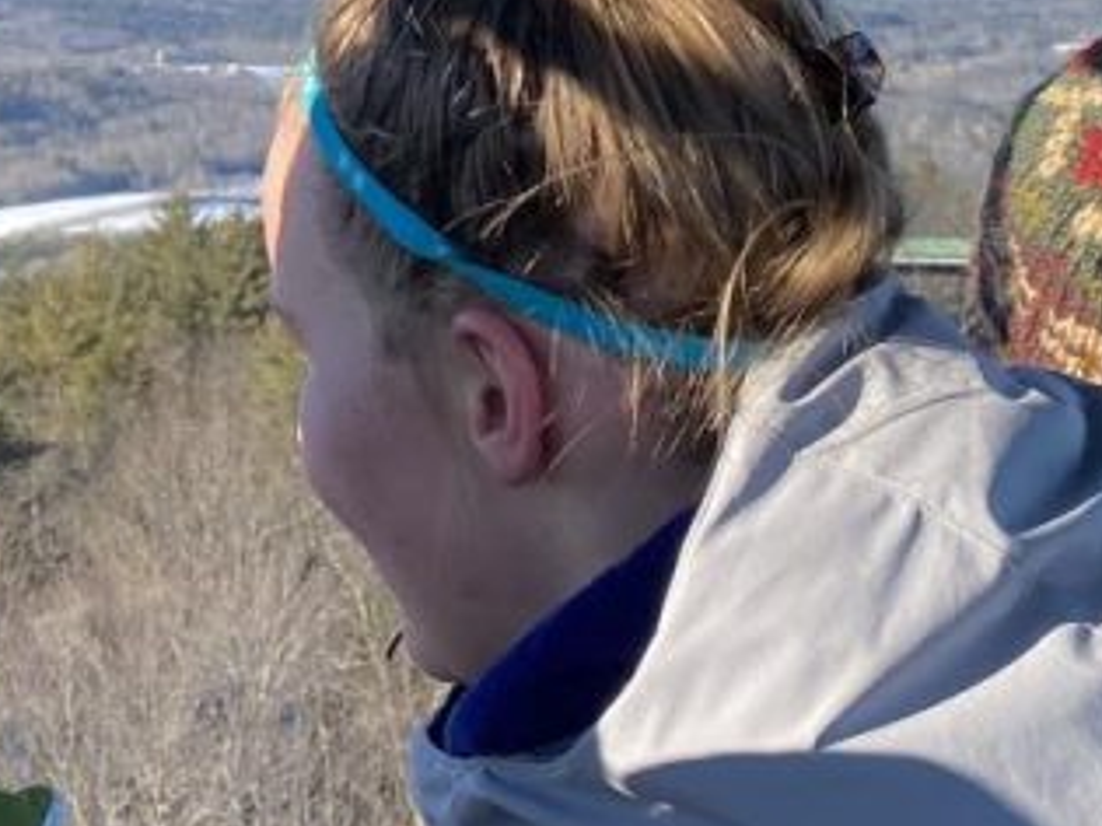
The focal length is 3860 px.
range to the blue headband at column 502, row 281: 4.2 feet
